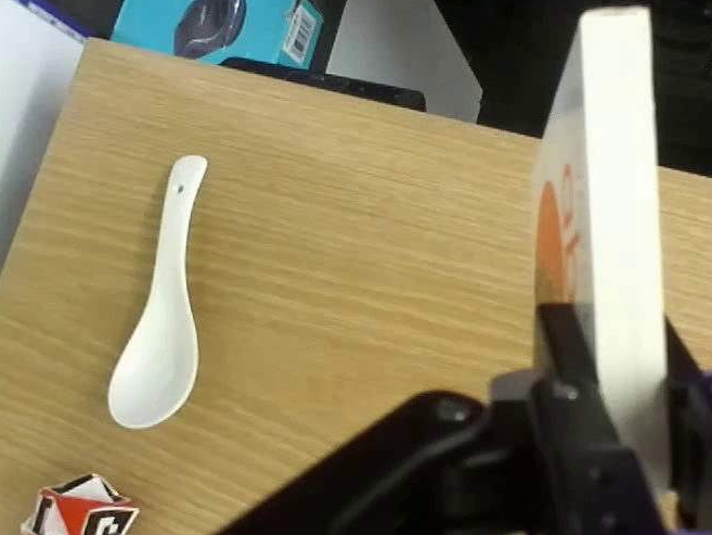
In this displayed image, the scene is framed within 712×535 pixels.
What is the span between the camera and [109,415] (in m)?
0.413

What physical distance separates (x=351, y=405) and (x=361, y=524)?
0.277 m

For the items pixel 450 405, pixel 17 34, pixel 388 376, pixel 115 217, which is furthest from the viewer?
pixel 17 34

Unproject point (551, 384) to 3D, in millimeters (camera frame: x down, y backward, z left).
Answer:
(19, -128, -32)

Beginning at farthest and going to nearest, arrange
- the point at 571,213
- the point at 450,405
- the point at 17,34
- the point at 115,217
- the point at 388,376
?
1. the point at 17,34
2. the point at 115,217
3. the point at 388,376
4. the point at 571,213
5. the point at 450,405

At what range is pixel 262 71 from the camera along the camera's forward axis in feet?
1.522

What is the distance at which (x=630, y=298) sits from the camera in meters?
0.136

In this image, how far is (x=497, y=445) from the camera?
120 millimetres

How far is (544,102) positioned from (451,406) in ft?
3.711

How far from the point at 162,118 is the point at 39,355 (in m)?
0.136

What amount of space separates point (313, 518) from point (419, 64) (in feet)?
2.832

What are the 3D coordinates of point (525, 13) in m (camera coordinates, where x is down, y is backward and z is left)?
(-0.398, -1.221, -0.265)

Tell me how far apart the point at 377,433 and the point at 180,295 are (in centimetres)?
29.8

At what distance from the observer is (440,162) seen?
0.377 meters

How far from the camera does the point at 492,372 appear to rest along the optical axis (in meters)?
0.353

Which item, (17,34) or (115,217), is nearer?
(115,217)

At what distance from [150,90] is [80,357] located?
143mm

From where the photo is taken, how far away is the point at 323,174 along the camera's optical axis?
39.6 centimetres

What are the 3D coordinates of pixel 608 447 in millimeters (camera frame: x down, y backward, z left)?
(24, -102, -33)

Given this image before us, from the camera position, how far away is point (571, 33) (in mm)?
1189

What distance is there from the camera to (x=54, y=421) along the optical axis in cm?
42.3

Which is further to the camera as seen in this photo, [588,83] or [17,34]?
[17,34]

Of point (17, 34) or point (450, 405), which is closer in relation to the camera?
point (450, 405)
